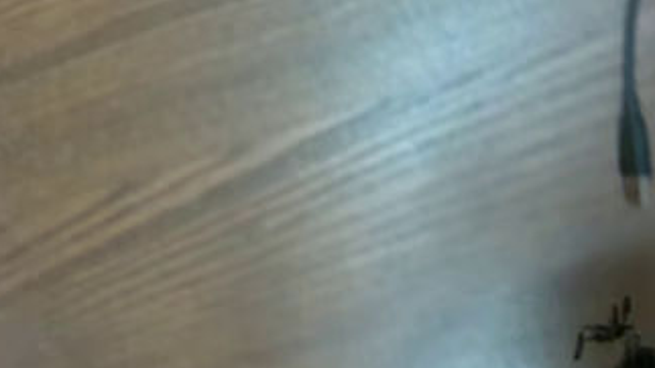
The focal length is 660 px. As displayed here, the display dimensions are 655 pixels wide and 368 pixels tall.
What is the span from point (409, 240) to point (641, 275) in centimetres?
10.7

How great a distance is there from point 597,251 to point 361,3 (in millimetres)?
164

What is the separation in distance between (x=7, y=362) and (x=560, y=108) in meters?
0.363

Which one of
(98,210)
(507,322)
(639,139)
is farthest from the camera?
(98,210)

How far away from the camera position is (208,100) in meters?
0.358

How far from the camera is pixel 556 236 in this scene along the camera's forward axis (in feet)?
1.055

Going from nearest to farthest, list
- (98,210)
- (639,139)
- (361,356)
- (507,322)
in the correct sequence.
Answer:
(639,139) → (507,322) → (361,356) → (98,210)

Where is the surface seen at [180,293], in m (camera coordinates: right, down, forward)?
(-0.085, 0.062, 0.379)

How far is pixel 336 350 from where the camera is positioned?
35.9 cm

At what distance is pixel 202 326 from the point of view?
37.8 cm

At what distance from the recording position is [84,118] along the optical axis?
38.1cm

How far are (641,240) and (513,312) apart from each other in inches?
2.66

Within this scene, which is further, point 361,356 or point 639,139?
point 361,356

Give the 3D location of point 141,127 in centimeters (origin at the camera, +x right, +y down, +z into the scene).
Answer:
(-10.7, -3.3, 37.2)

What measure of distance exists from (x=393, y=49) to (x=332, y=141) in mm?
56

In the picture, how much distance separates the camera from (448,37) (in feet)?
1.053

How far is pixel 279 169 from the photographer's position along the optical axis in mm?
353

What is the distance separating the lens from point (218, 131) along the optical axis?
360 mm

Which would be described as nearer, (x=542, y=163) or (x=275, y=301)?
(x=542, y=163)

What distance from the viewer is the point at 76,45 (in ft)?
1.231

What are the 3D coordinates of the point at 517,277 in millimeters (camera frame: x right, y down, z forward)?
(92, 45, 329)

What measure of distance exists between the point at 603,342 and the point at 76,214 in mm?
294

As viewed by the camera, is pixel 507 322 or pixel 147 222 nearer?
pixel 507 322
